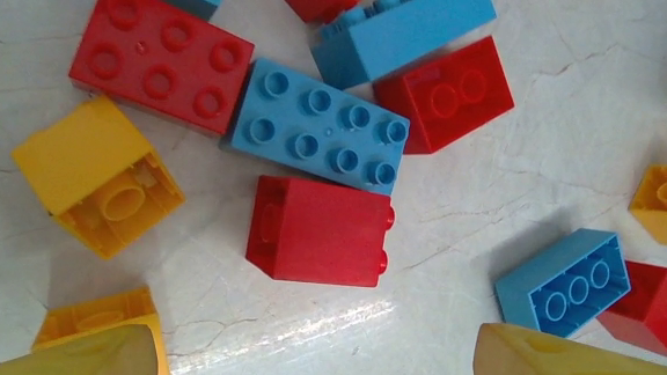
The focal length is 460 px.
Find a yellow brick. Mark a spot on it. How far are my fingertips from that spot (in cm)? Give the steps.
Where the fingertips would meet: at (314, 349), depth ~ 9.3 cm
Yellow brick: at (94, 170), depth ~ 12.2 cm
Ahead = object depth - fingertip depth = 12.2 - 9.3 = 2.9 cm
Right of the fingertips ~ -5.9 cm
Down from the fingertips ~ -3.7 cm
Total distance = sqrt(ahead**2 + right**2 + down**2) = sqrt(2.9**2 + (-5.9)**2 + (-3.7)**2) = 7.5 cm
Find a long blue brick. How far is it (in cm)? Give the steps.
Position in the image: (576, 279)
Edge pixels: (544, 252), (588, 321)
Apparent size = sqrt((588 - 544)**2 + (321 - 252)**2) = 82 px
Physical size ~ 3.7 cm
Depth = focal length * physical size / apparent size = 460 * 3.7 / 82 = 20.8 cm
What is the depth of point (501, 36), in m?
0.216
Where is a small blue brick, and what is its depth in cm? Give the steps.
Position in the image: (298, 123)
Edge pixels: (305, 171), (331, 88)
Apparent size = sqrt((331 - 305)**2 + (171 - 88)**2) = 87 px
Physical size ~ 3.0 cm
Depth = focal length * physical size / apparent size = 460 * 3.0 / 87 = 15.9 cm
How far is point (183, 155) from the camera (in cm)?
15.9
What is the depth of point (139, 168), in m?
0.142
